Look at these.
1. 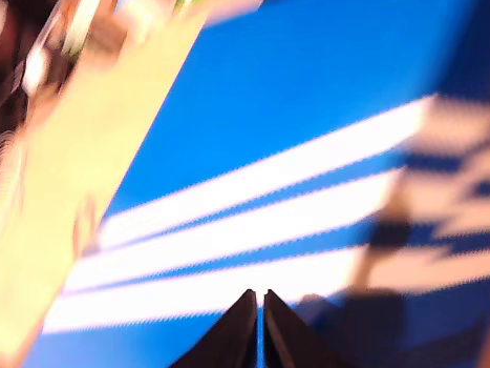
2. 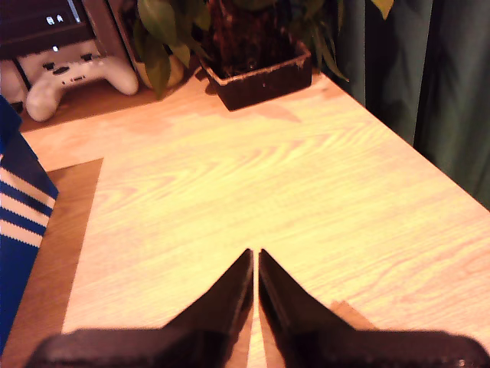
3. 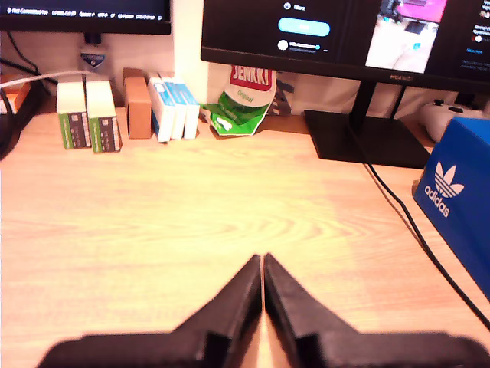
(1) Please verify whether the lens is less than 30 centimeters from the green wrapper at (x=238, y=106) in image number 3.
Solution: nope
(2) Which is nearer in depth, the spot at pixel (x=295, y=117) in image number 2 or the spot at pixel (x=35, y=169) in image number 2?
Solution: spot at pixel (x=35, y=169) in image number 2
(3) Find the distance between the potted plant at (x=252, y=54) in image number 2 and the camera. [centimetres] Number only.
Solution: 48.6
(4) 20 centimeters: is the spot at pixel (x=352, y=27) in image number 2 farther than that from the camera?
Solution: yep
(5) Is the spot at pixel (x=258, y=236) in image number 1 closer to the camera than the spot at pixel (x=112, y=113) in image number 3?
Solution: yep
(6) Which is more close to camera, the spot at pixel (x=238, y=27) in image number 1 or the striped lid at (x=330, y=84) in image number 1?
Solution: striped lid at (x=330, y=84) in image number 1
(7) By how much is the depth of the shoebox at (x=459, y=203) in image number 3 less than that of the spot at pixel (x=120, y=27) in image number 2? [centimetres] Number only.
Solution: 15.5
